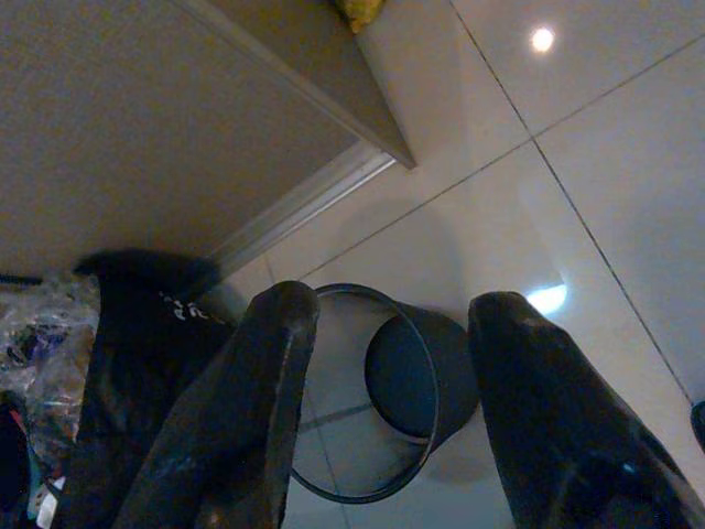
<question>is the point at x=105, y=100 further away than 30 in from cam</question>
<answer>No.</answer>
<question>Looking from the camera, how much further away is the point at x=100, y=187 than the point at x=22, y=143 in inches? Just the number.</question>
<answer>4.9</answer>
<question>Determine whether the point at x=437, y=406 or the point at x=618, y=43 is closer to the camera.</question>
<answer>point at x=437, y=406</answer>
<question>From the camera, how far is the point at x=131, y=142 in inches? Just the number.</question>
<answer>22.4</answer>
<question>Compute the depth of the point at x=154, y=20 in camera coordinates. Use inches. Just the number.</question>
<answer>16.9</answer>
